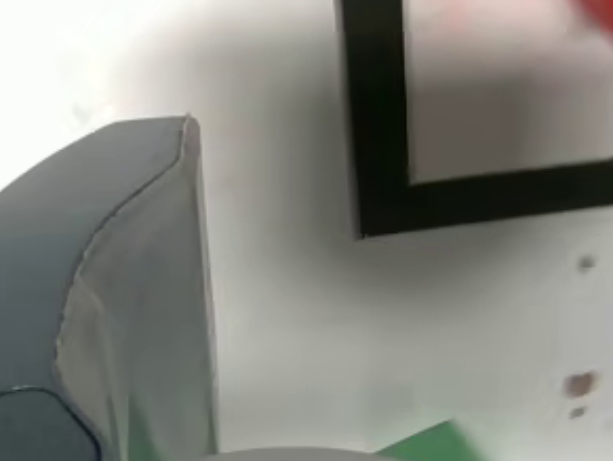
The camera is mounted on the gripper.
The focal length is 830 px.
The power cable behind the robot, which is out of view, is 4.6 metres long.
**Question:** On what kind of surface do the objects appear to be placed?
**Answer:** They appear to be on a pale, whitish surface with a few dark spots.

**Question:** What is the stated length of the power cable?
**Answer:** The power cable is stated to be 4.6 metres long.

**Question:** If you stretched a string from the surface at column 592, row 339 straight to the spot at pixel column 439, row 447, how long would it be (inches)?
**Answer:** 2.6 inches

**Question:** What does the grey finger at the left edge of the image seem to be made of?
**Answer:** Possibly plastic or rubber

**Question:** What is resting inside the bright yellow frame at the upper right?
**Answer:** The frame at the upper right is black rather than yellow, and only a blurry red shape is visible at its upper right corner.

